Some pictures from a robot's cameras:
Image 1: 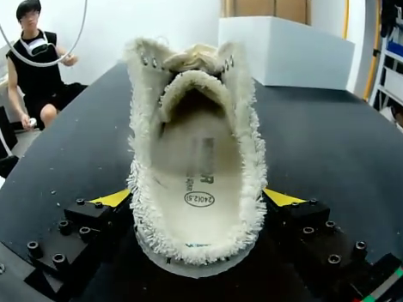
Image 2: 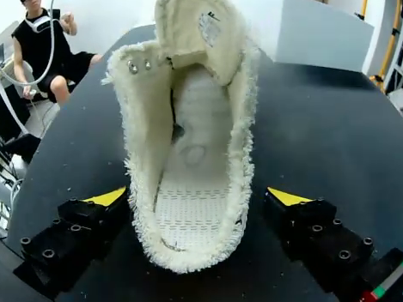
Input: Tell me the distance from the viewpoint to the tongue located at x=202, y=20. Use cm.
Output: 12.4 centimetres
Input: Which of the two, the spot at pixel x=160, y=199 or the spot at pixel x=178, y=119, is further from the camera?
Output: the spot at pixel x=178, y=119
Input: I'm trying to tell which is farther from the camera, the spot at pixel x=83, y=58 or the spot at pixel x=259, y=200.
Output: the spot at pixel x=83, y=58
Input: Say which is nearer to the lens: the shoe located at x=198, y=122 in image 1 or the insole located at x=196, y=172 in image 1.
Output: the insole
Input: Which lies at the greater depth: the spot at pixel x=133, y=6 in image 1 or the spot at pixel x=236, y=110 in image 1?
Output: the spot at pixel x=133, y=6 in image 1
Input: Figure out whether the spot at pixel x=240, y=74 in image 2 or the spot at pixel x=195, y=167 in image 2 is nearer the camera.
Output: the spot at pixel x=240, y=74 in image 2
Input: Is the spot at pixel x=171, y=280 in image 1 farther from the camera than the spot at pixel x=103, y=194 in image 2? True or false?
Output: false
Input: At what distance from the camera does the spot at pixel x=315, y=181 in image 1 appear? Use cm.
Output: 14.0 centimetres
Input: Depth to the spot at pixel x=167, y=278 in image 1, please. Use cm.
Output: 8.3 centimetres
